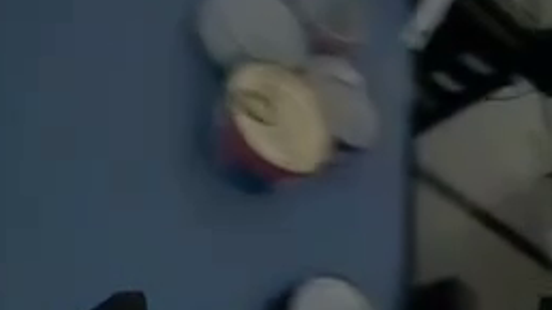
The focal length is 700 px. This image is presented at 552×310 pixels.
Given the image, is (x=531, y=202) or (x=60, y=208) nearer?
(x=60, y=208)

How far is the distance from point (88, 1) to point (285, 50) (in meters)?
0.14

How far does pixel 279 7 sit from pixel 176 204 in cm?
19.1

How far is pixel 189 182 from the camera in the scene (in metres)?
0.45

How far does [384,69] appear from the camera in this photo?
0.66m

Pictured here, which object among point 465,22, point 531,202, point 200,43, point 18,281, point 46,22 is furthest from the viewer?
point 531,202

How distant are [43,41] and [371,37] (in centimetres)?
34.0

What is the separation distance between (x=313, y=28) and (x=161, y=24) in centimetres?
13.2

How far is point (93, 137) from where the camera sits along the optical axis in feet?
1.37

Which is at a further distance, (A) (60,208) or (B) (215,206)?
(B) (215,206)

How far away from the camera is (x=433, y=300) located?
0.51 m

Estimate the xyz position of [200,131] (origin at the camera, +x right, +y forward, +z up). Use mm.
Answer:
(-51, 475, 15)

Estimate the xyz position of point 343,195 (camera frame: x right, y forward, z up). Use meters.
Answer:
(0.053, 0.545, -0.033)

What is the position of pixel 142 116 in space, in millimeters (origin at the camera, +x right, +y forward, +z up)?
(-86, 449, 24)

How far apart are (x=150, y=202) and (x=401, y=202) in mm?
248

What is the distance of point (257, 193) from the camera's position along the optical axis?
486 mm

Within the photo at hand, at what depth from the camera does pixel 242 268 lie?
17.62 inches

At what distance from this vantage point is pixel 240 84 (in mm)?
456

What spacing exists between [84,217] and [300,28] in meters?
0.24

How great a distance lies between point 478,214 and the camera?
2359mm

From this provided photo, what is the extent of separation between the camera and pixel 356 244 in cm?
52.9

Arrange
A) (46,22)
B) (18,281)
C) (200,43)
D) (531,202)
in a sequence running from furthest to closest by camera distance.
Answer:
(531,202), (200,43), (46,22), (18,281)

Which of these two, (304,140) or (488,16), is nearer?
(304,140)
